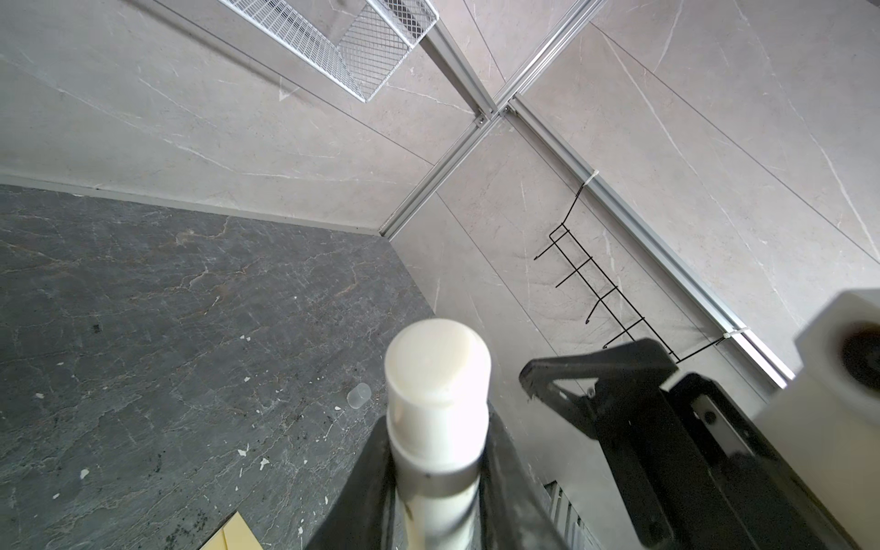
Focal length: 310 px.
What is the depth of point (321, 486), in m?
0.351
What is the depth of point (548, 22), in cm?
67.2
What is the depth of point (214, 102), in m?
0.403
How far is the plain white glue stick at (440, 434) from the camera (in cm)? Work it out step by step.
Actual size: about 2.1 cm
Edge pixels: (388, 434), (486, 434)
Apparent size = 486 - 388 = 98 px
Distance from the camera = focal length * actual size / apparent size = 310 * 2.1 / 98 = 6.6 cm
